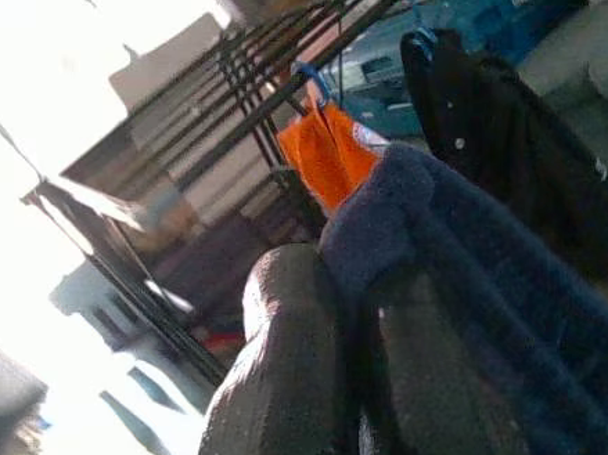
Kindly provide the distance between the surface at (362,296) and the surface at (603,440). ~4.5 cm
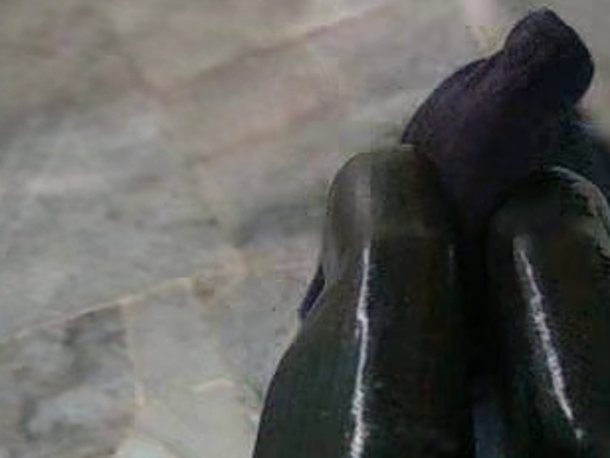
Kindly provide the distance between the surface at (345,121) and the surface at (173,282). ~18.8 cm
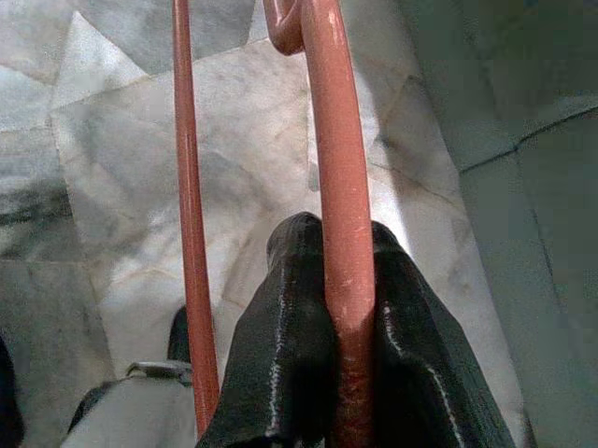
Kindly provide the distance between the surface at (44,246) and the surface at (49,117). ~21.2 cm
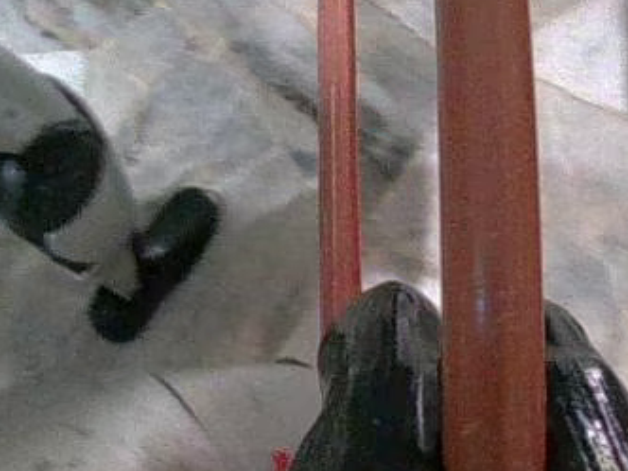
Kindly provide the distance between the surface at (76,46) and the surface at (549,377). ~94.4 cm
